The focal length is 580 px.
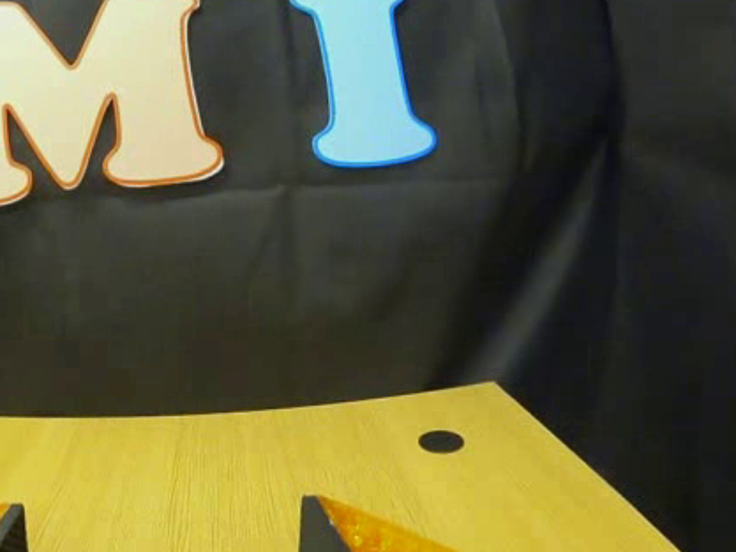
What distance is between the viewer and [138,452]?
572 millimetres

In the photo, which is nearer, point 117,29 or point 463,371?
point 117,29

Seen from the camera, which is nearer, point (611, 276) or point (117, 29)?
point (117, 29)

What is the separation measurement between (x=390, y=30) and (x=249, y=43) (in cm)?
18.9

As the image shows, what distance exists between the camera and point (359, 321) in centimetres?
73.6

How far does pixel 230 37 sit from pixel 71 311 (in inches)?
17.45

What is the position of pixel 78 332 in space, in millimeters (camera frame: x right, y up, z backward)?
(-357, -85, -634)

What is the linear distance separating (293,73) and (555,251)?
1.537ft

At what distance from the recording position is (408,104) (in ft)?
2.310

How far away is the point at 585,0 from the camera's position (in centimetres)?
77.6

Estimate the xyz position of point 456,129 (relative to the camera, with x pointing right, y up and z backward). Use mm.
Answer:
(127, 214, -728)

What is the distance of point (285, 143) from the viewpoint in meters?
0.669

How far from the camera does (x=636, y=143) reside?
79.1cm

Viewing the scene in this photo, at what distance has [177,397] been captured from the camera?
687 millimetres

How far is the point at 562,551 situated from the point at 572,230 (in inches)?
20.76

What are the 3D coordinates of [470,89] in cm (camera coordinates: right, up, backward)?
(15.5, 27.8, -72.7)

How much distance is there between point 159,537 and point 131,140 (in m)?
0.506

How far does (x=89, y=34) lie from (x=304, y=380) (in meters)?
0.579

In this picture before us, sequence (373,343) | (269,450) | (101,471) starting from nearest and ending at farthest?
(101,471) < (269,450) < (373,343)

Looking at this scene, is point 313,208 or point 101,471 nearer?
point 101,471

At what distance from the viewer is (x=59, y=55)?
567 millimetres

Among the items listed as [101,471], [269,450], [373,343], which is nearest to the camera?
[101,471]

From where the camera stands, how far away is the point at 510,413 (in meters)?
0.709
